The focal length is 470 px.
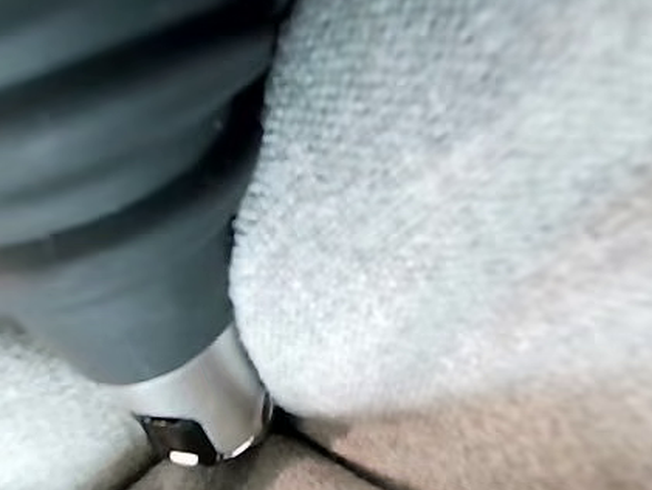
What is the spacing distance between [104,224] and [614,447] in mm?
53

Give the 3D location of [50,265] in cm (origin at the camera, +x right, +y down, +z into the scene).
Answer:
(-2.9, 0.2, 4.7)

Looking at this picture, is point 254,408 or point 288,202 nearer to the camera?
point 288,202

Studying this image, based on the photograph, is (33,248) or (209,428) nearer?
(33,248)

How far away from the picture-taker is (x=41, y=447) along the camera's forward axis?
0.071 metres

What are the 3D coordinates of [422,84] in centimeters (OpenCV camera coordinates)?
(0.9, -1.5, 4.4)

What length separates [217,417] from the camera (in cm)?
7.6

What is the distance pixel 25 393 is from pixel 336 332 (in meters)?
0.047

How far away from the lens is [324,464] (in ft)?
0.256

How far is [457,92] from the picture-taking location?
4.3cm

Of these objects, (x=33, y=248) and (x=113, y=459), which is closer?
(x=33, y=248)

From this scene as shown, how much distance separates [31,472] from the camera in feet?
0.238

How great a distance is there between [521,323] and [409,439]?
1.06 inches

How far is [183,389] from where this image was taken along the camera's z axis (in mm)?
71

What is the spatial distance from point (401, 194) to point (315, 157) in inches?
0.43

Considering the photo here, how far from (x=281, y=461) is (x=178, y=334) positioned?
1.23 inches

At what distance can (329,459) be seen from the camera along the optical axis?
0.079 metres

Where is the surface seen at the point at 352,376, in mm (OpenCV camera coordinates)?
(3, 18, 65)

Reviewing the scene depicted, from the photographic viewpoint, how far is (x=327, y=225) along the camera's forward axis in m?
0.056

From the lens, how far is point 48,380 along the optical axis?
6.8 centimetres
